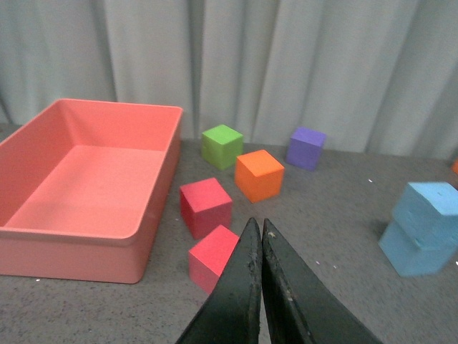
The purple cube near (308, 141) is at a depth of 56.7cm.
The purple cube near (308, 141) measures 6.3cm across.
In camera coordinates, the blue block near (411, 259) has a depth of 37.7cm.
The segment joining the purple cube near (308, 141) and the blue block near (411, 259) has a length of 27.5cm.
